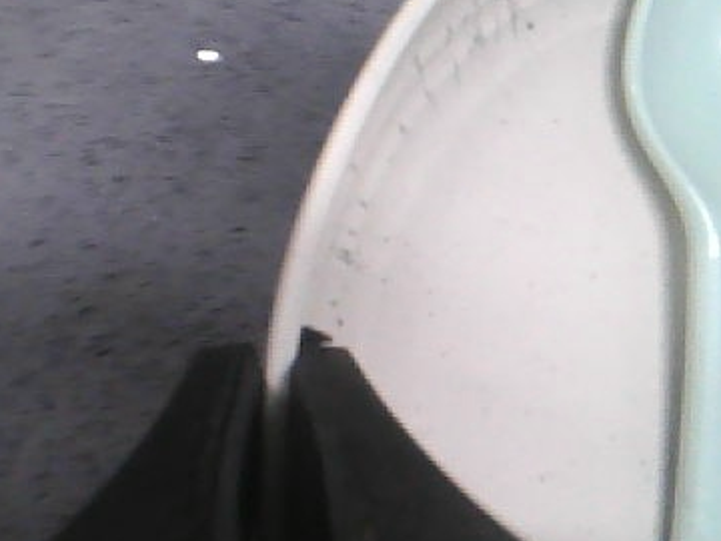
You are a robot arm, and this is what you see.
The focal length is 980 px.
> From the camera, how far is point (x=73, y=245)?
26.9 centimeters
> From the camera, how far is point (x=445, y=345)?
16.8 centimeters
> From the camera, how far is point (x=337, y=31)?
32.9 centimeters
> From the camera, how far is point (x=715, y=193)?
19.8 centimeters
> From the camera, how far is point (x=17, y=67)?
27.7 centimeters
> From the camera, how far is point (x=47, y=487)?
24.9 centimeters
